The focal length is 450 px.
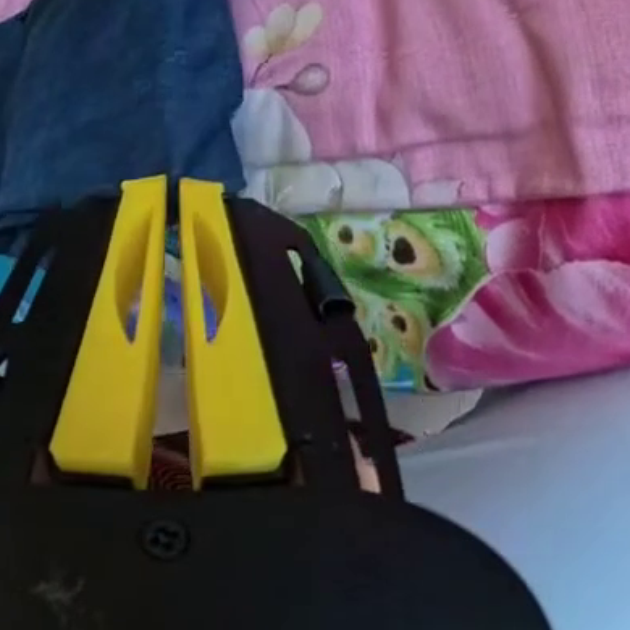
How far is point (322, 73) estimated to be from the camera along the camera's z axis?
200mm

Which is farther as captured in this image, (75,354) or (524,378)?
(524,378)

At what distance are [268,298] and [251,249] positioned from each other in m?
0.014

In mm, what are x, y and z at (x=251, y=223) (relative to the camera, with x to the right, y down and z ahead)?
(-14, -21, 102)

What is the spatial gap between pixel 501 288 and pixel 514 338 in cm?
2.2

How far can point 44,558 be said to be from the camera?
45 mm

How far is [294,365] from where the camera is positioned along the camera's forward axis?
0.080 m

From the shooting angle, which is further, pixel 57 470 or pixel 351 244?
pixel 351 244

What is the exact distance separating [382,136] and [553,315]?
0.348 ft

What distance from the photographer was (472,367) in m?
0.216

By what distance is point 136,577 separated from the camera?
0.047 meters

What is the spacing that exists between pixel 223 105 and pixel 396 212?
0.342ft

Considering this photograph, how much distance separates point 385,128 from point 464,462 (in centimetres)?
15.2

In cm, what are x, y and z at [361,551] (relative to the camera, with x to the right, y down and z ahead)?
(0.7, 3.0, 5.7)

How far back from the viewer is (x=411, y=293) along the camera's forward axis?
8.78 inches

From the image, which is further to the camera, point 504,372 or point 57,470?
point 504,372

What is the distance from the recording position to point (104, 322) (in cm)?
7.5

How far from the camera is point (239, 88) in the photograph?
217 millimetres

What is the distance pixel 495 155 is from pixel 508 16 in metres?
0.056

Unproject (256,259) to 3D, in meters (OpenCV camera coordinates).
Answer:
(-0.012, -0.012, 0.095)

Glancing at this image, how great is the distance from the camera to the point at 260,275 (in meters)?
0.092
